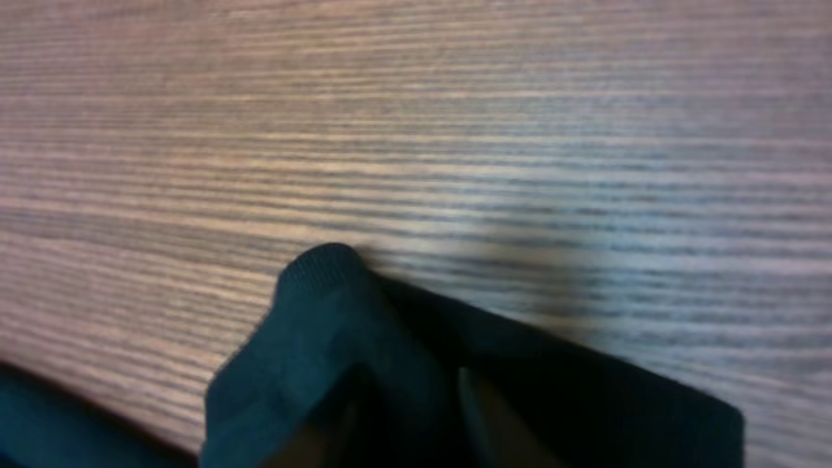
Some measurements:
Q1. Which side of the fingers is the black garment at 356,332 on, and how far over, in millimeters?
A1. 13 to the left

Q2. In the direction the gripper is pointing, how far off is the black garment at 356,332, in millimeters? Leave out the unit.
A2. 9

